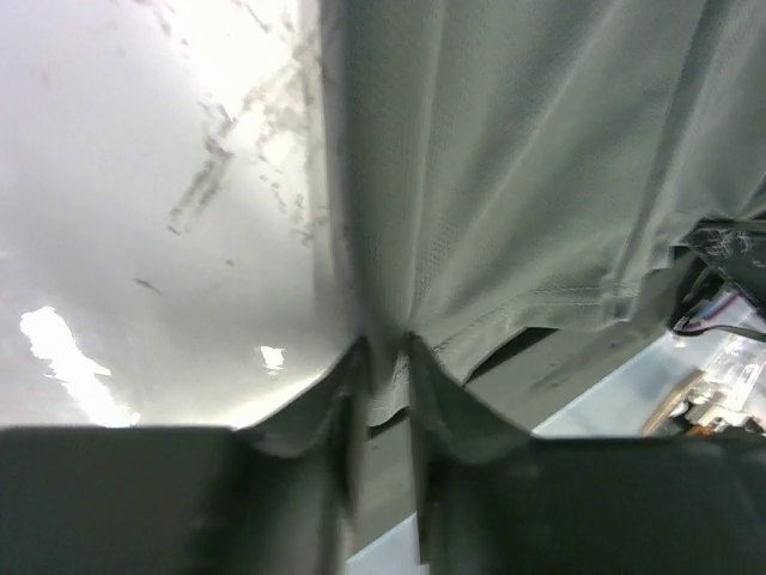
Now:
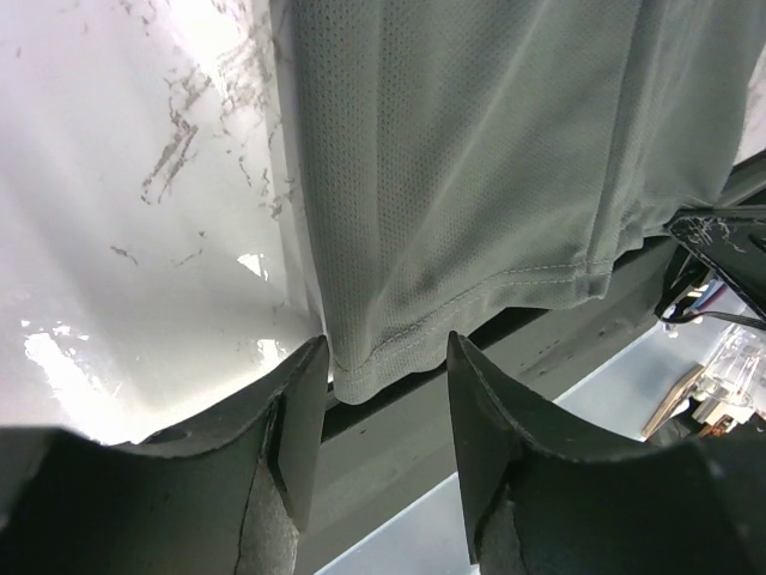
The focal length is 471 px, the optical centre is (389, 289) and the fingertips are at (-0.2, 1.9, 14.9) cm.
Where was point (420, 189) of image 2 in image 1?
[459, 217]
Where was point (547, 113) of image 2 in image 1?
[592, 134]
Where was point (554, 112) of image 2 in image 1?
[599, 133]
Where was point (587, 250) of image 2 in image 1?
[616, 273]
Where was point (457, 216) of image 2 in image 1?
[492, 240]
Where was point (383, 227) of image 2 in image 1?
[421, 256]
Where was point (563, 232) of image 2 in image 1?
[594, 255]
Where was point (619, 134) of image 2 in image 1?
[661, 158]
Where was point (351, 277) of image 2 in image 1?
[382, 304]
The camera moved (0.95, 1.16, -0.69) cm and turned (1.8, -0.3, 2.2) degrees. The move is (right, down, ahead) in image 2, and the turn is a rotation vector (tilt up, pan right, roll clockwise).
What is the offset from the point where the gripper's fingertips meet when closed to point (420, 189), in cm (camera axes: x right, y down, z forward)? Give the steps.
In image 1: (459, 217)
Lens distortion: small
Without the rotation = (459, 217) rotated by (-1.8, 0.3, -2.2) degrees = (459, 229)
Parallax in y = 229 − 189 = 40 px
Pixels from centre = 229 − 289 = -60 px
Depth = (focal length × move down − pixels from centre × move ahead) ÷ parallax = (471 × 1.16 − (-60) × (-0.69)) ÷ 40 = (546.36 − 41.4) ÷ 40 = 504.96 ÷ 40 = 12.6 cm
Right of the camera = (x − centre x) × depth ÷ focal length = (420 − 389) × 12.6 ÷ 471 = 0.8 cm
Down from the camera = (y − centre y) × depth ÷ focal length = (189 − 289) × 12.6 ÷ 471 = -2.7 cm
From the fingertips = (right, down, depth) − fingertips = (0.8, -2.7, 12.6) − (-0.2, 1.9, 14.9) = (1.0, -4.6, -2.3) cm
Between the fingers? no
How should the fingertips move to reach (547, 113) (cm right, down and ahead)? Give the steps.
In image 1: (592, 134)
Lens distortion: small
Without the rotation = (592, 134) rotated by (-1.8, 0.3, -2.2) degrees = (587, 142)
Parallax in x = 587 − 547 = 40 px
Pixels from centre = 587 − 389 = 198 px
Depth = (focal length × move right − pixels from centre × move ahead) ÷ parallax = (471 × 0.95 − 198 × (-0.69)) ÷ 40 = (447.45 − (-136.62)) ÷ 40 = 584.07 ÷ 40 = 14.6 cm
Right of the camera = (x − centre x) × depth ÷ focal length = (547 − 389) × 14.6 ÷ 471 = 4.9 cm
Down from the camera = (y − centre y) × depth ÷ focal length = (113 − 289) × 14.6 ÷ 471 = -5.5 cm
From the fingertips = (right, down, depth) − fingertips = (4.9, -5.5, 14.6) − (-0.2, 1.9, 14.9) = (5.1, -7.4, -0.3) cm
Between the fingers? no
